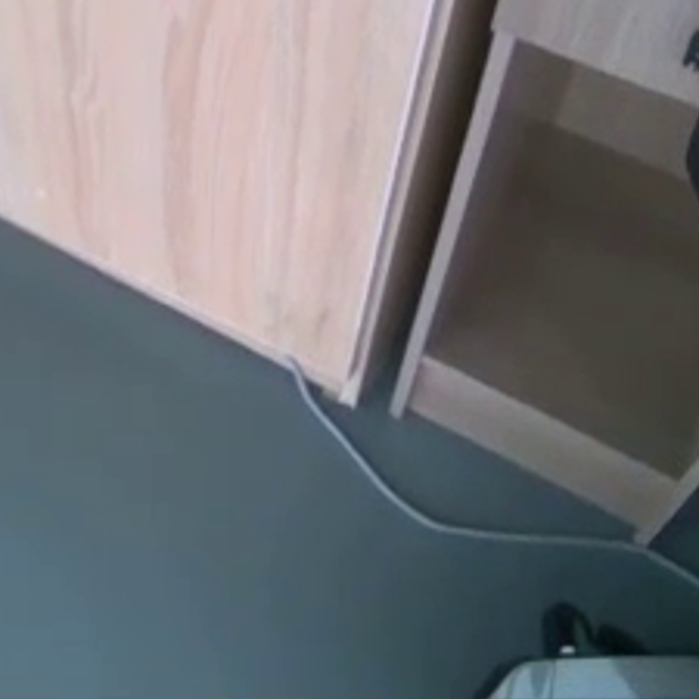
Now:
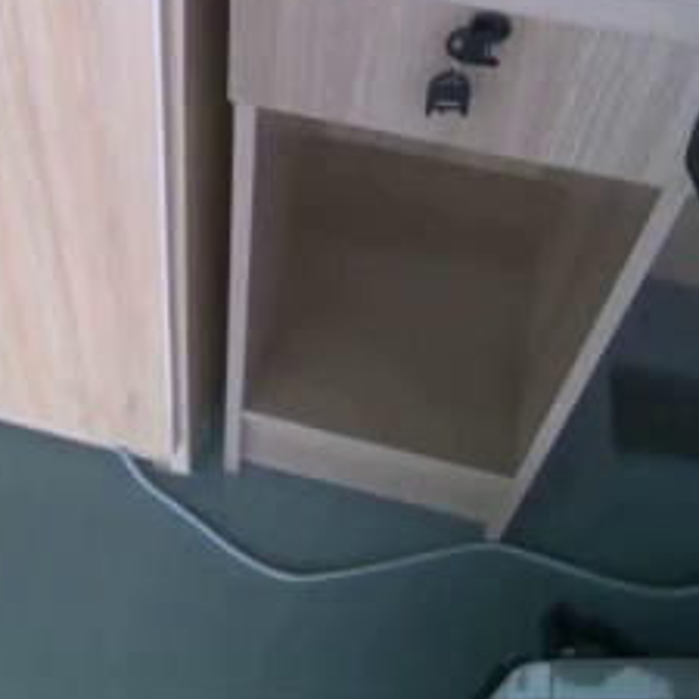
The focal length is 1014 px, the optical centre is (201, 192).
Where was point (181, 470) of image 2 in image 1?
[348, 402]
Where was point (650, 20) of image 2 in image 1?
out of view
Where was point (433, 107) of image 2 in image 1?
[692, 59]
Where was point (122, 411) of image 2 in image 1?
[312, 325]
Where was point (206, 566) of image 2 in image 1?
[354, 492]
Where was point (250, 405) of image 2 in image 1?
[430, 350]
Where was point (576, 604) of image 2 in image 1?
out of view
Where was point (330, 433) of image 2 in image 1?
[503, 394]
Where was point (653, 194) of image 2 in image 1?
out of view
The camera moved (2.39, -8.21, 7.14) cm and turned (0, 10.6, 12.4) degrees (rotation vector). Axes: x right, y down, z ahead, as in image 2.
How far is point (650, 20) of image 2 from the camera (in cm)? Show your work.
In image 1: out of view, so can't triangulate
Depth ≈ 51.2 cm
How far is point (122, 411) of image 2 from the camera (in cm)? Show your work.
In image 1: (312, 325)
Lens distortion: small
Corrected for the turn = (312, 325) rotated by (0, -10.6, -12.4) degrees = (151, 318)
Disparity in y = 318 − 411 = -93 px
Pixels from centre = 318 − 192 = 126 px
Depth = (focal length × move down − pixels from centre × move ahead) ÷ disparity = (1014 × (-8.21) − 126 × 7.14) ÷ (-93) = (-8324.94 − 899.64) ÷ (-93) = -9224.58 ÷ (-93) = 99.2 cm
